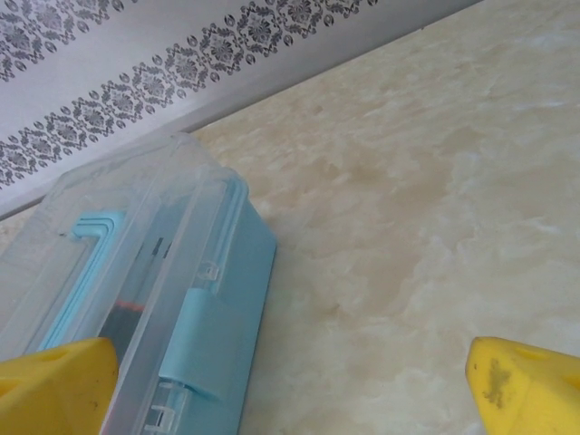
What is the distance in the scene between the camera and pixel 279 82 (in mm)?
526

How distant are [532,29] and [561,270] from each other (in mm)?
272

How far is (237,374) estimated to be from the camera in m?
0.223

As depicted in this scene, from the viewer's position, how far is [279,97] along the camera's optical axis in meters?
0.485

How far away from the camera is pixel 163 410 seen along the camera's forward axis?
16.7cm

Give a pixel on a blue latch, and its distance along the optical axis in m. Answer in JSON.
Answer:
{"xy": [204, 336], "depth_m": 0.190}

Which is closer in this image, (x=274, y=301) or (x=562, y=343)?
(x=562, y=343)

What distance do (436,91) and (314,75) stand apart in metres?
0.219

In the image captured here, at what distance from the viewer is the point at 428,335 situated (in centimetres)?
21.3

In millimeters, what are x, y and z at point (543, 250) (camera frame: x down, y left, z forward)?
(18, -154, 214)

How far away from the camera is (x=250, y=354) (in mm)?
246

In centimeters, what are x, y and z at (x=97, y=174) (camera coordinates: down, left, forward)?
(-3.4, 14.0, 25.8)

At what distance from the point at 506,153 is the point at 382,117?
0.127 metres

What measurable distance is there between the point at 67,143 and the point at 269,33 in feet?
1.256

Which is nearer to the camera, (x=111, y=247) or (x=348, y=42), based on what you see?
(x=111, y=247)

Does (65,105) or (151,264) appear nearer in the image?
(151,264)

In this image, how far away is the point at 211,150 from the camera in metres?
0.473

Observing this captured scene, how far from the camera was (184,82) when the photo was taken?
0.523m
